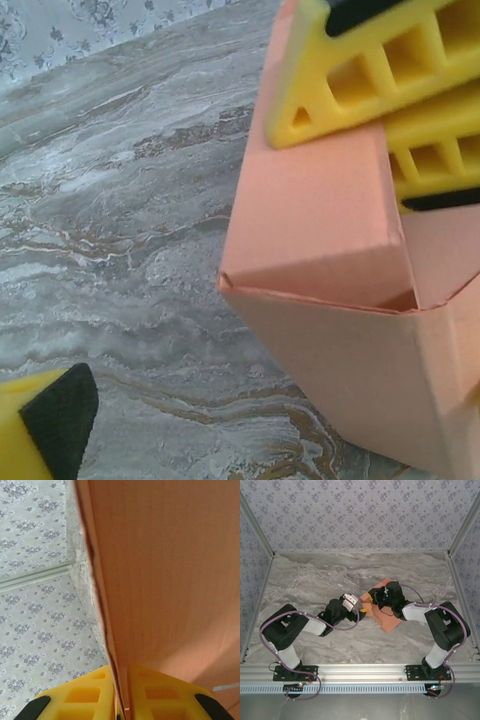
the spot at pixel <422, 445> vs the box located at <353, 353> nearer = box located at <353, 353>
the spot at pixel <249, 71> vs the spot at pixel <54, 405> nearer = spot at pixel <54, 405>
the spot at pixel <234, 98> vs the spot at pixel <221, 188> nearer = spot at pixel <221, 188>
